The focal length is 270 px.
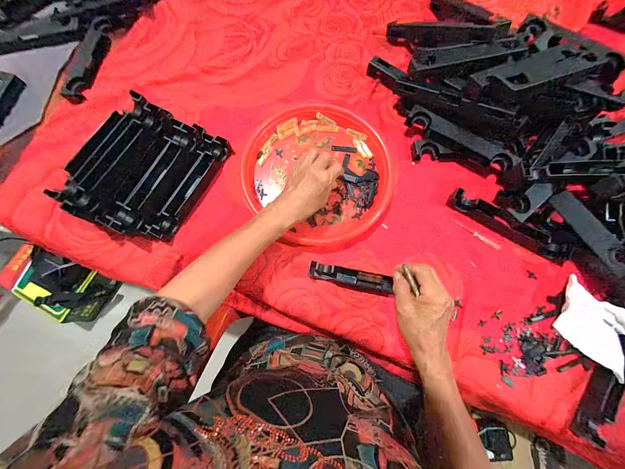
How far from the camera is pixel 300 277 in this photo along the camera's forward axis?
0.441 metres

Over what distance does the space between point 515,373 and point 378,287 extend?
23.9cm

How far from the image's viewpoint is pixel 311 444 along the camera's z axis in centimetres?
22.1

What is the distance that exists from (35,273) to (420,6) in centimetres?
132.2

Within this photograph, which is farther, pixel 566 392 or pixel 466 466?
pixel 566 392

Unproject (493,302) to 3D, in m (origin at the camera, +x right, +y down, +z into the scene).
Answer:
(0.293, 0.109, 0.433)

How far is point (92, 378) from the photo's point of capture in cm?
21.0

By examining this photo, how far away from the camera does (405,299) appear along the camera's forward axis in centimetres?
33.9

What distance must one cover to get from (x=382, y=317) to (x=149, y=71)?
63.1 cm

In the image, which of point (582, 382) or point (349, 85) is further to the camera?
point (349, 85)

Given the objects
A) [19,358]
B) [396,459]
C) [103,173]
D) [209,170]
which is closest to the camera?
[396,459]

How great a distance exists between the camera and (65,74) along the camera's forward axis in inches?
20.64

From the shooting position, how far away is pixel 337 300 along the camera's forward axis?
431 millimetres

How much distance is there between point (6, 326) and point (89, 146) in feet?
3.745

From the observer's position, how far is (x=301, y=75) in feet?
1.754

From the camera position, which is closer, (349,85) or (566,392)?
(566,392)

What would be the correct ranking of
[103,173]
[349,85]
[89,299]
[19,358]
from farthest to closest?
[19,358], [89,299], [349,85], [103,173]

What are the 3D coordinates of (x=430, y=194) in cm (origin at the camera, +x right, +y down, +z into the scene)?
(21.1, -7.0, 47.7)

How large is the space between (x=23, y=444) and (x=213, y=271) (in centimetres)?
19.8

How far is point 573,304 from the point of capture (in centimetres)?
40.7

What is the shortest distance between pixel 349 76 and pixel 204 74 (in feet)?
0.956

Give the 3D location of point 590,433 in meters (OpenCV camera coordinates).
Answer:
(0.389, 0.279, 0.375)

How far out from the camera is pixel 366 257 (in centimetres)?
44.2
